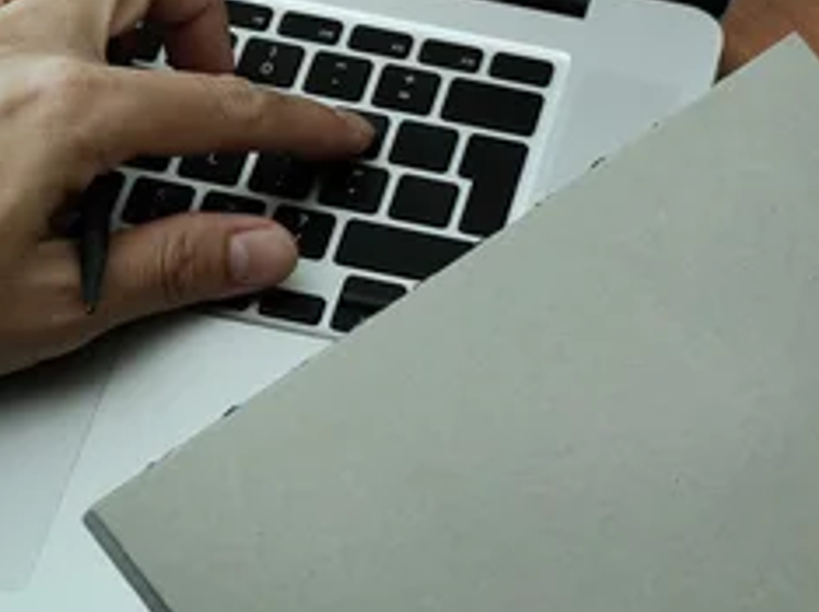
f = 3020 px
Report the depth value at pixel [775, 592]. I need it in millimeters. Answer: 757 mm.
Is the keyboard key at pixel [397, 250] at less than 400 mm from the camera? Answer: no
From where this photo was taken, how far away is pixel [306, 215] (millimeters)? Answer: Approximately 846 mm.
